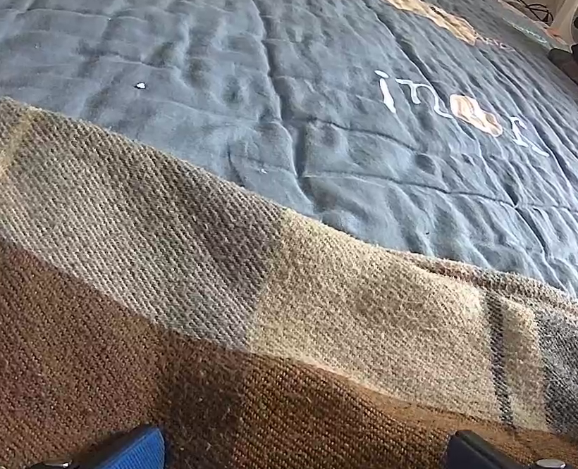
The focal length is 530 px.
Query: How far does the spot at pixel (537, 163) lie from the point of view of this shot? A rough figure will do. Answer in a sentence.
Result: The spot at pixel (537, 163) appears at a camera distance of 0.44 meters.
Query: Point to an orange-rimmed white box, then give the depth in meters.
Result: I can't tell, because I don't see any orange-rimmed white box.
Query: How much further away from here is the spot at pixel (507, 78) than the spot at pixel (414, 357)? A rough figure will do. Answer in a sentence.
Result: Taking the spot at pixel (414, 357) as the reference, the spot at pixel (507, 78) is farther away by 0.44 meters.
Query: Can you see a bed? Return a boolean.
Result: True
